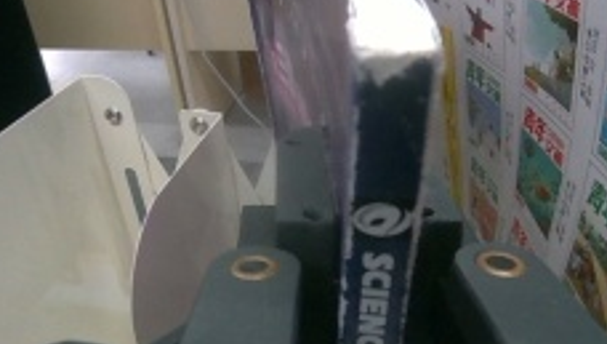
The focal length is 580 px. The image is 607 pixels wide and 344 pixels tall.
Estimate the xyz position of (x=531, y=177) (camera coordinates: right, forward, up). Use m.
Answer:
(0.059, 0.151, -0.001)

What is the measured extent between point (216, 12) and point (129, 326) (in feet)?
4.238

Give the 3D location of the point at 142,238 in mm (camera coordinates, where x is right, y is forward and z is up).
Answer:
(-60, 214, -24)

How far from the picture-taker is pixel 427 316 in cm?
8.3

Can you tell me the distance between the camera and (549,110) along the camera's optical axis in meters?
0.135

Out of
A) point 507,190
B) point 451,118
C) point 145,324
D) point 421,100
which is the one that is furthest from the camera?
point 145,324

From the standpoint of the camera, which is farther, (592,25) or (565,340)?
(592,25)

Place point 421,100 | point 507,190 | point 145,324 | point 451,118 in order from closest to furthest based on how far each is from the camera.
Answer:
point 421,100 → point 507,190 → point 451,118 → point 145,324

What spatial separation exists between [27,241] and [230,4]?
1.335m

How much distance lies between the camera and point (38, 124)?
0.256m

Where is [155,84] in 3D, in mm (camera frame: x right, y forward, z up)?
(-555, 2142, 331)

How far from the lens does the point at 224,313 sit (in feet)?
0.211

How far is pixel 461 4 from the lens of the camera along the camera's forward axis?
167 mm

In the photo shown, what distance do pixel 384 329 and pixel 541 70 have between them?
0.288 feet

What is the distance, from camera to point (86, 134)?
0.290 meters

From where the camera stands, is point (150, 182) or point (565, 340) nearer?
point (565, 340)

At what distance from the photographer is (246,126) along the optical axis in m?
1.875

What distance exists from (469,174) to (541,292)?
0.134m

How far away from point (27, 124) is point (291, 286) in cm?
21.9

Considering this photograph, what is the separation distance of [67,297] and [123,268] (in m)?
0.050

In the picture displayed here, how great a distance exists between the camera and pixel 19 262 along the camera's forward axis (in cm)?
25.6

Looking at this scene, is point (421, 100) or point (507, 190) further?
point (507, 190)

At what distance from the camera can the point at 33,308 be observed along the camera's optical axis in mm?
267
